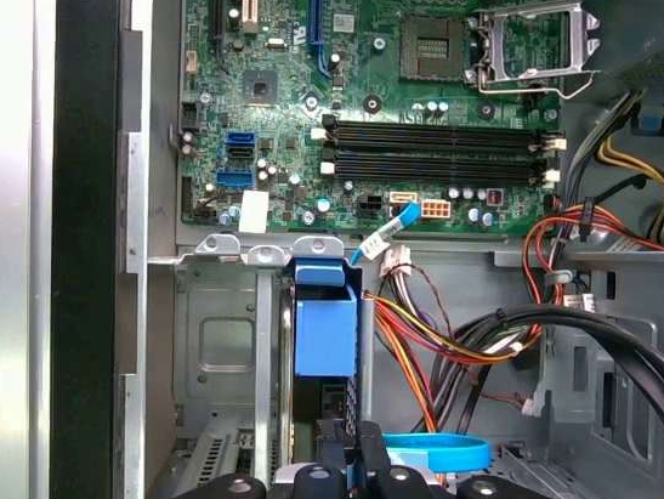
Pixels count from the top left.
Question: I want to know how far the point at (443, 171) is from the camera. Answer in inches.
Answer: 12.2 in

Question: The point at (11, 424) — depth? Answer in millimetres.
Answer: 304 mm

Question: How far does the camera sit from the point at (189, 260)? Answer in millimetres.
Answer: 170 mm

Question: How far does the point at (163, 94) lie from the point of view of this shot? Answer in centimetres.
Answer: 26.5 cm

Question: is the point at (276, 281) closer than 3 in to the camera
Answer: no

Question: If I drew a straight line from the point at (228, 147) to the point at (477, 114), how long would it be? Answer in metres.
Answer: 0.163 m

